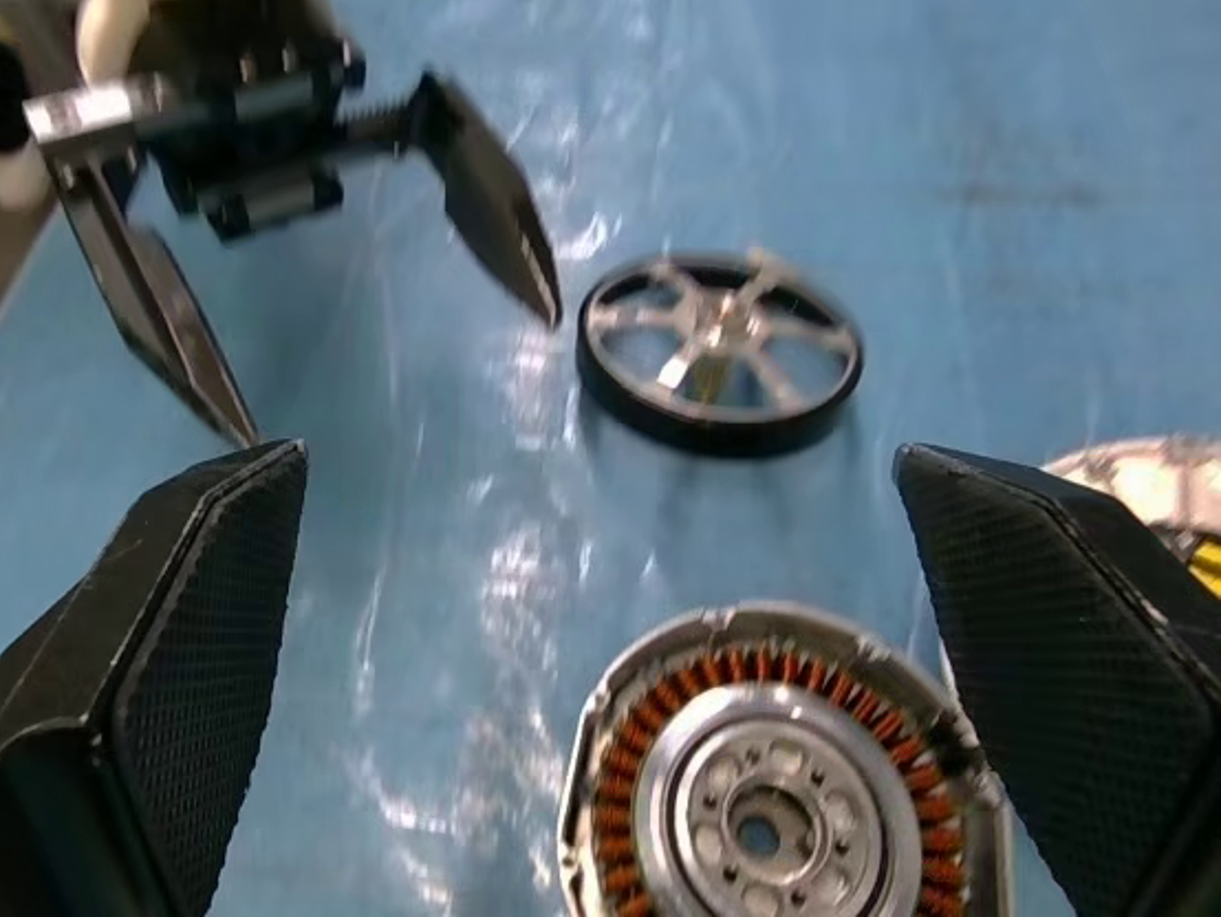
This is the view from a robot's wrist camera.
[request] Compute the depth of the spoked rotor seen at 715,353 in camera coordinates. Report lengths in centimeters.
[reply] 25.8
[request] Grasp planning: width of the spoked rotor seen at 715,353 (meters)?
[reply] 0.087
